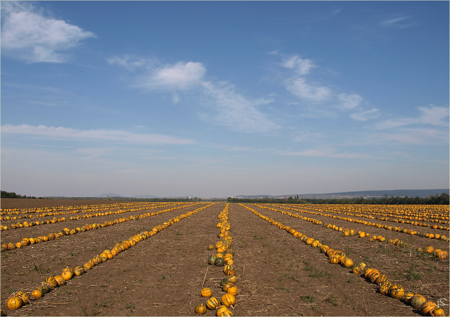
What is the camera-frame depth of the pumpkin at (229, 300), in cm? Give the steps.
Edge pixels: (220, 299), (235, 299)
Actual size across the view ≈ 32.8 cm
Apparent size = 235 - 220 = 15 px
Focal length ≈ 280 px
Depth = focal length * actual size / apparent size = 280 * 32.8 / 15 = 612.3 cm
